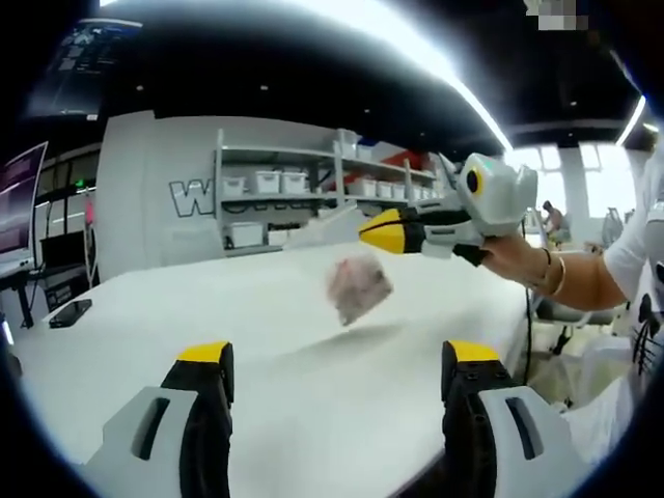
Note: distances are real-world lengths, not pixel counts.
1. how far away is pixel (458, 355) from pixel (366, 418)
~76 mm
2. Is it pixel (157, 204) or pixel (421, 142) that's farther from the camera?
pixel (421, 142)
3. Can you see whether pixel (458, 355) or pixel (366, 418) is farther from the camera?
pixel (366, 418)
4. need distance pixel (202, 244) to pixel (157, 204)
~1605 mm
